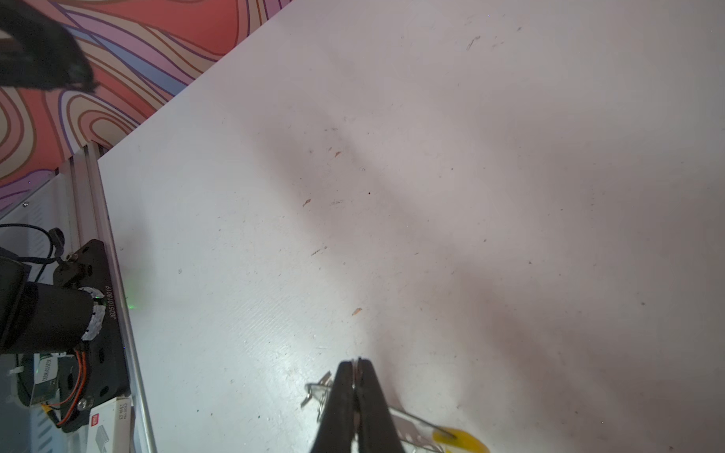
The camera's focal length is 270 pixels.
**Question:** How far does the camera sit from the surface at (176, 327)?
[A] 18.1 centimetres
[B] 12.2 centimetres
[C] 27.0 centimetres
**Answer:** C

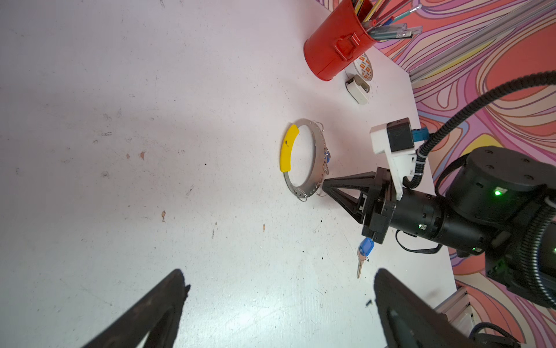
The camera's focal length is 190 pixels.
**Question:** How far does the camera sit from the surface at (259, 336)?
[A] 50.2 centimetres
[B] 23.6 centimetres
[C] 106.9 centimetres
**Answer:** B

